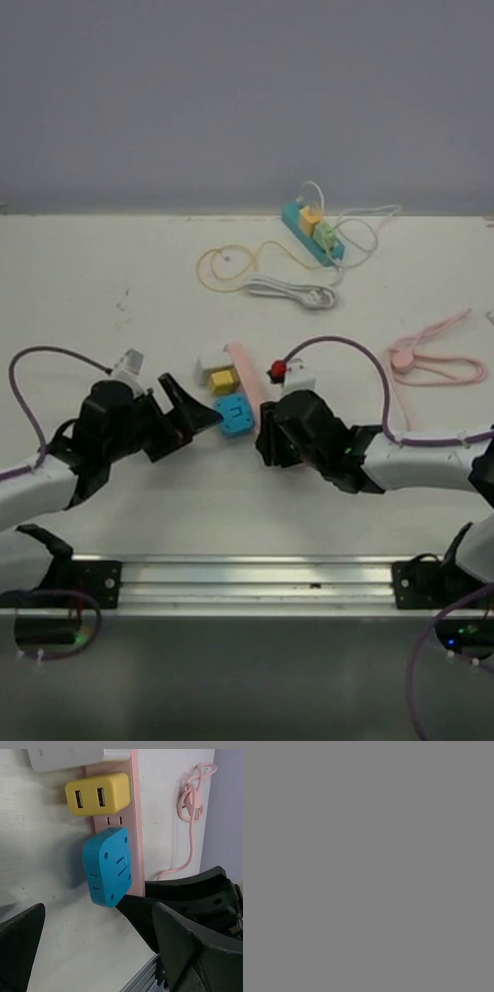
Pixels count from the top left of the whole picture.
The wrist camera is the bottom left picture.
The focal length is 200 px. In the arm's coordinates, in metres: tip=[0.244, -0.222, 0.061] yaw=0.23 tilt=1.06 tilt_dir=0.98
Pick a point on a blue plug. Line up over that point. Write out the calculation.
Blue plug: at (106, 866)
Spot straight below the gripper: (52, 892)
Error right in the picture ≈ 0.022 m
Error up in the picture ≈ 0.026 m
Picture right, in the arm's axes = (cos(yaw), sin(yaw)) = (cos(0.23), sin(0.23)) = (0.974, 0.228)
Picture up, in the arm's axes = (-sin(yaw), cos(yaw)) = (-0.228, 0.974)
Move = error right × picture right + error up × picture up = 0.022 × (0.974, 0.228) + 0.026 × (-0.228, 0.974) = (0.015, 0.030) m
Goal = tip + move = (0.244, -0.222) + (0.015, 0.030) = (0.259, -0.192) m
Length of the move = √(0.015² + 0.030²) = 0.034 m
Already lined up (within 0.02 m)? 0.034 ≥ 0.02, so no
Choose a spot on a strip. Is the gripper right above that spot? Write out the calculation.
Strip: at (134, 825)
Spot straight below the gripper: (52, 892)
Error right in the picture ≈ 0.059 m
Error up in the picture ≈ 0.060 m
Picture right, in the arm's axes = (cos(yaw), sin(yaw)) = (cos(0.23), sin(0.23)) = (0.974, 0.228)
Picture up, in the arm's axes = (-sin(yaw), cos(yaw)) = (-0.228, 0.974)
Move = error right × picture right + error up × picture up = 0.059 × (0.974, 0.228) + 0.060 × (-0.228, 0.974) = (0.044, 0.072) m
Goal = tip + move = (0.244, -0.222) + (0.044, 0.072) = (0.288, -0.150) m
Length of the move = √(0.044² + 0.072²) = 0.084 m
Lined up (within 0.02 m)? 0.084 ≥ 0.02, so no
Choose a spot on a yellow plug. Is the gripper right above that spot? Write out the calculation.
Yellow plug: at (97, 794)
Spot straight below the gripper: (52, 892)
Error right in the picture ≈ 0.005 m
Error up in the picture ≈ 0.080 m
Picture right, in the arm's axes = (cos(yaw), sin(yaw)) = (cos(0.23), sin(0.23)) = (0.974, 0.228)
Picture up, in the arm's axes = (-sin(yaw), cos(yaw)) = (-0.228, 0.974)
Move = error right × picture right + error up × picture up = 0.005 × (0.974, 0.228) + 0.080 × (-0.228, 0.974) = (-0.013, 0.079) m
Goal = tip + move = (0.244, -0.222) + (-0.013, 0.079) = (0.231, -0.143) m
Length of the move = √((-0.013)² + 0.079²) = 0.080 m
Lined up (within 0.02 m)? 0.080 ≥ 0.02, so no
